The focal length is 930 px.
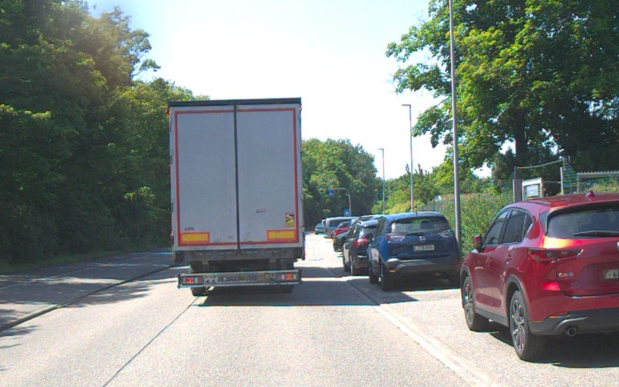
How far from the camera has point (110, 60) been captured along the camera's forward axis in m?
50.0

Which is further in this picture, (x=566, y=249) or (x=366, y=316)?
(x=366, y=316)

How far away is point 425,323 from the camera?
13.7 m

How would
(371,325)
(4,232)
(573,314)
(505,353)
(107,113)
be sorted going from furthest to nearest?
(107,113) → (4,232) → (371,325) → (505,353) → (573,314)

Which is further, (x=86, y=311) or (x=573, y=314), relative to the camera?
(x=86, y=311)

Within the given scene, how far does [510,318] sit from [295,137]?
24.5ft

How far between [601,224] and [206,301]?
9.90 m

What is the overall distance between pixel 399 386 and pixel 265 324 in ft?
18.3

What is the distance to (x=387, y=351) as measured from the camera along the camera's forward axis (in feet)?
35.8

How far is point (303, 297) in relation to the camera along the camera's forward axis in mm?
18538

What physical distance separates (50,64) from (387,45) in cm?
1287

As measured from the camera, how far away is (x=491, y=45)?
33686 mm

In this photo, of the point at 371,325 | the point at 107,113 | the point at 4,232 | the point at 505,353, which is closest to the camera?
the point at 505,353

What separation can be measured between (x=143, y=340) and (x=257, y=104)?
20.8ft

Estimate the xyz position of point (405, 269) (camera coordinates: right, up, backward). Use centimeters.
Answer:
(203, -152, -1966)

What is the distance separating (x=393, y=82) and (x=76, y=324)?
79.8 ft

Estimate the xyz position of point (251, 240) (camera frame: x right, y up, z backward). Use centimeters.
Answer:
(-110, -84, -1747)

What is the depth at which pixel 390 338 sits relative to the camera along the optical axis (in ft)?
39.6

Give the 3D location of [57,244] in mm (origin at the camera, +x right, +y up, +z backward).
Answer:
(-10950, -2115, -40015)

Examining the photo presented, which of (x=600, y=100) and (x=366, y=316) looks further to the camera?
(x=600, y=100)

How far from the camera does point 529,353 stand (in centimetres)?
984

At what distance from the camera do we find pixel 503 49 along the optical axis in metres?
30.5

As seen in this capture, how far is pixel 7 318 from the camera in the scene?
16.7 m
